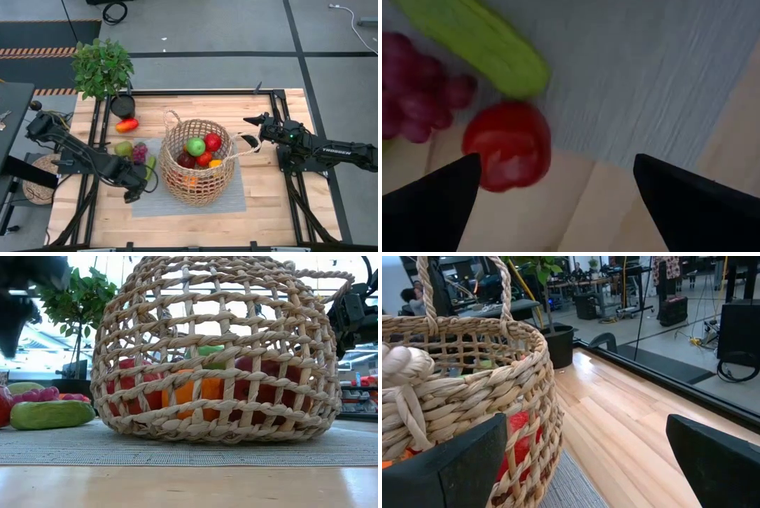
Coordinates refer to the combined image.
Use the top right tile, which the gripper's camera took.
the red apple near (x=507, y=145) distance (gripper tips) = 5.0 centimeters
